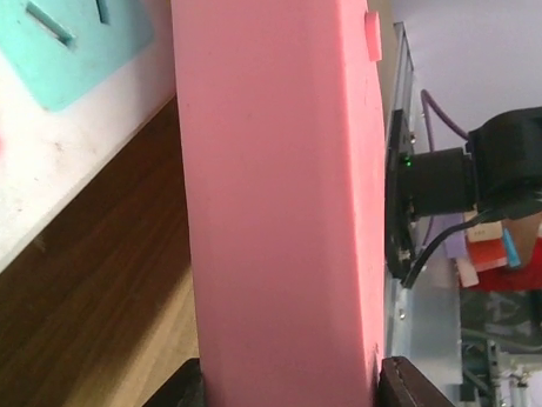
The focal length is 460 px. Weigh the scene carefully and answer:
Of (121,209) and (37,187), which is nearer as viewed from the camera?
(37,187)

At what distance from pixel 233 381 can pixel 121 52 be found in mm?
60

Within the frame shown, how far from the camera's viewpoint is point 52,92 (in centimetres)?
6.8

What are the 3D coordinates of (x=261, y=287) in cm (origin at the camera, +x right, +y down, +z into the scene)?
(-0.1, 1.4, 7.6)

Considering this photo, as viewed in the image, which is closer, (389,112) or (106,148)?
(106,148)

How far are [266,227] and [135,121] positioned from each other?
30 mm

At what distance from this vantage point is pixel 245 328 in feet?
0.250

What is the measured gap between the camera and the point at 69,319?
0.335ft

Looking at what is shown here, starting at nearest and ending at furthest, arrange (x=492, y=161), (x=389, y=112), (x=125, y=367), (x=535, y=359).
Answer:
(x=125, y=367), (x=492, y=161), (x=389, y=112), (x=535, y=359)

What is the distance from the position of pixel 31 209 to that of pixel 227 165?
0.096ft

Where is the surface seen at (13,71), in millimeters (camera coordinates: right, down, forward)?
(-34, -17, 63)

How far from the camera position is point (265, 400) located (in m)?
0.075

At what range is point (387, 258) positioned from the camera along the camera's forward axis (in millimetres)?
378

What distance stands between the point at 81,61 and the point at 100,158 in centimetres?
1.5

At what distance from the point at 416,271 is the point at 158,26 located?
1.212 feet

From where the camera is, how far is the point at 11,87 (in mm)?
63

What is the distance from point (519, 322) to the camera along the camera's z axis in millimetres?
1825

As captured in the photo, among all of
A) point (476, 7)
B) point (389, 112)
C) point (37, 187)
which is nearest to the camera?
point (37, 187)

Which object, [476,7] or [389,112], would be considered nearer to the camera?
[389,112]

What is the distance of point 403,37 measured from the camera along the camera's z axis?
0.637 meters

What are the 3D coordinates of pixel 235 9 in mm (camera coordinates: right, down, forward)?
(-6, -31, 77)

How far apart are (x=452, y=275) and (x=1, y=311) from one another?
2.793 feet

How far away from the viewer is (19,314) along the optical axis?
92 millimetres
